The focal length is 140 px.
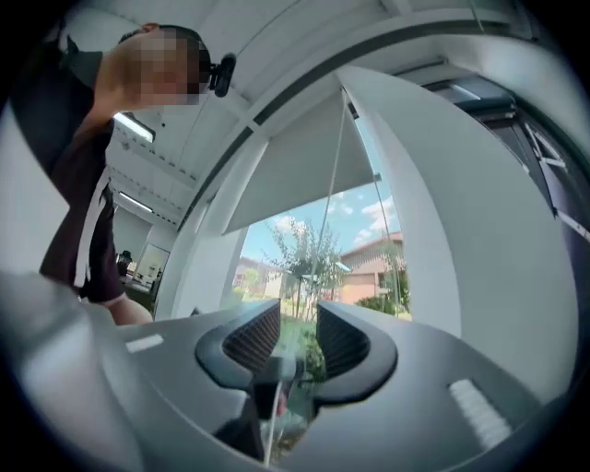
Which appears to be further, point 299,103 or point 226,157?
point 226,157

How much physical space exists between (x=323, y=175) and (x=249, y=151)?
866 millimetres

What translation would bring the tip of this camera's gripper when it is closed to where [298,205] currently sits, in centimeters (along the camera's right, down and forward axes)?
(0.3, -13.9, 32.3)

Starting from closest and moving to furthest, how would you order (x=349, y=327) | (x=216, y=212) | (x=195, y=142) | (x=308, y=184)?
(x=349, y=327) < (x=308, y=184) < (x=216, y=212) < (x=195, y=142)

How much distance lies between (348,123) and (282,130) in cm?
81.6

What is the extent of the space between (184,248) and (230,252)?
166.3 centimetres

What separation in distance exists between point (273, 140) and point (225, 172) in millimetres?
981

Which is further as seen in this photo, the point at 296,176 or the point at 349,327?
the point at 296,176

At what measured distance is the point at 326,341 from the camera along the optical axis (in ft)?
0.247

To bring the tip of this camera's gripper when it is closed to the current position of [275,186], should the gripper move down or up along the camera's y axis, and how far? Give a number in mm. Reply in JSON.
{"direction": "up", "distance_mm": 257}

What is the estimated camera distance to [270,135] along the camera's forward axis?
45.52 inches

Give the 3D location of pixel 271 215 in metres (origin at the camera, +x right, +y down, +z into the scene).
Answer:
(-0.103, -0.065, 0.507)

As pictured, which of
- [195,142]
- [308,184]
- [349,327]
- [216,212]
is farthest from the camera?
[195,142]

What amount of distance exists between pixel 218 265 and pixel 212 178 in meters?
1.883

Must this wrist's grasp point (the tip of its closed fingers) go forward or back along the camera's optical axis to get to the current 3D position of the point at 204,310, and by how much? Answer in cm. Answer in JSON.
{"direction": "forward", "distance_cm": 43.7}

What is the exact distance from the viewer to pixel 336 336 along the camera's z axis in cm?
6.9

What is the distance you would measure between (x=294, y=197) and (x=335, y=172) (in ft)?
0.518

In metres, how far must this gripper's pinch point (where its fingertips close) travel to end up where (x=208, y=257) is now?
0.695

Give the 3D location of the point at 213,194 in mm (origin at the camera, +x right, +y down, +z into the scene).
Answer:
(-1388, -625, 2000)

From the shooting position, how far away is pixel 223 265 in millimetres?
676

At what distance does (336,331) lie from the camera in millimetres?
70

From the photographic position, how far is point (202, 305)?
1.786 feet

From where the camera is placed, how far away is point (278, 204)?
1.669 feet

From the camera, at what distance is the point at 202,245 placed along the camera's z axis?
2.028ft

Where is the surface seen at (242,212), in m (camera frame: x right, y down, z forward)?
(-0.301, -0.108, 0.707)

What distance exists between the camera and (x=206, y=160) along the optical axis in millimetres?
1769

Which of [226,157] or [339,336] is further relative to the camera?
[226,157]
